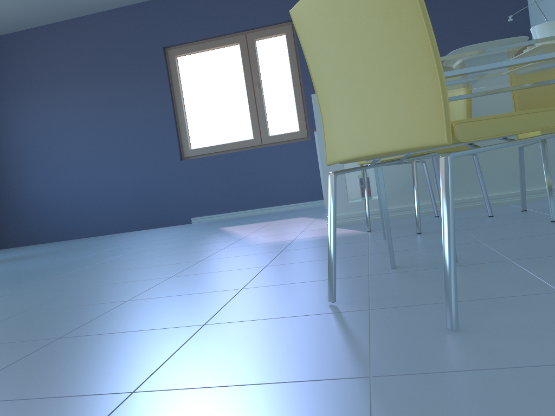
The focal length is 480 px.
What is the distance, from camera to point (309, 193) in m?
5.12

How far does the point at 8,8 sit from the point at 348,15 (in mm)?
5243

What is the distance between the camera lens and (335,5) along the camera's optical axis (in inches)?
38.0

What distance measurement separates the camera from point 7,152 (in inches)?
226

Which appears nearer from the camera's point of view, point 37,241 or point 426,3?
point 426,3

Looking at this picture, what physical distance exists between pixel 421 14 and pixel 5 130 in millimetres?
6044

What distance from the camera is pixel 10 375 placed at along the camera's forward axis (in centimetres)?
98

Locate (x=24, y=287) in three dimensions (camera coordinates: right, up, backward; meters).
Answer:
(-1.17, -0.37, -2.23)

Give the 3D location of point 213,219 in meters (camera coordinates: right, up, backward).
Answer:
(-0.71, -0.13, -5.33)

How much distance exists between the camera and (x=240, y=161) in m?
5.23

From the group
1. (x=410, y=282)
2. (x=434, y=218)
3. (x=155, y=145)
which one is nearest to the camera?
(x=410, y=282)

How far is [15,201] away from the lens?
5.79 metres

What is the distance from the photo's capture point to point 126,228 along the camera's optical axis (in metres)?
5.55

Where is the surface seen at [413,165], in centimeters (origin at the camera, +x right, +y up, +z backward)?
(59, 18, -207)

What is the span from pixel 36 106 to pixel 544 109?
5.82 metres

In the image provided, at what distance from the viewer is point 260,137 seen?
17.1ft

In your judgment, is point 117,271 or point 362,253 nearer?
point 362,253

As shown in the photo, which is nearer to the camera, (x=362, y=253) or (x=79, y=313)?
(x=79, y=313)

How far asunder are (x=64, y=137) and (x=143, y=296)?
463 centimetres

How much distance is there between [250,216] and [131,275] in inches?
117

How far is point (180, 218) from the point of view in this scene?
541 cm

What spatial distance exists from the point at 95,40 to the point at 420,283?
529 cm

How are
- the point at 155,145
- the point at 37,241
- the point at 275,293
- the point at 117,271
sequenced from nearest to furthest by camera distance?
the point at 275,293, the point at 117,271, the point at 155,145, the point at 37,241
